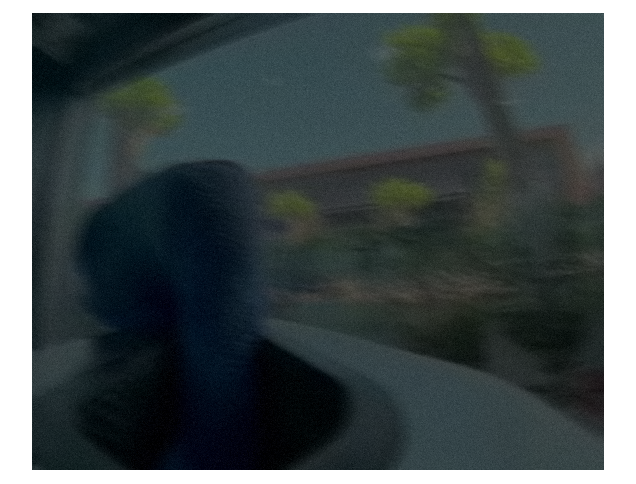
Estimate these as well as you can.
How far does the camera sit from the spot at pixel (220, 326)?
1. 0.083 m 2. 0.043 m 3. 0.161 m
1
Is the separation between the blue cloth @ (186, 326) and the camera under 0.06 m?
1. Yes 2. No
2
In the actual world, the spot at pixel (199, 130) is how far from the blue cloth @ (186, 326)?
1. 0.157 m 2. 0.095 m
1
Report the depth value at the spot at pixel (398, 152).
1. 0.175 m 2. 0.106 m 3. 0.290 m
1
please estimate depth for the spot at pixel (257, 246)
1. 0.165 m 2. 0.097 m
2
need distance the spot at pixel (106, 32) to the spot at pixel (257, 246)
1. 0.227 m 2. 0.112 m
1
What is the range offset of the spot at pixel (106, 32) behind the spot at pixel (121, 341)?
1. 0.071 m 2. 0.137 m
1
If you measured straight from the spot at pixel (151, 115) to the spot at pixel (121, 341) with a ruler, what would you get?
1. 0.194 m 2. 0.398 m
1
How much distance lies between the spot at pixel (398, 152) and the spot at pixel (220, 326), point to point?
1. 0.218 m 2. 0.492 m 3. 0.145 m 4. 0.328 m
3
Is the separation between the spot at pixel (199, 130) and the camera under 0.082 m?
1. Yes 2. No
2
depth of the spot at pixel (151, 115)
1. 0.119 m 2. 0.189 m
2
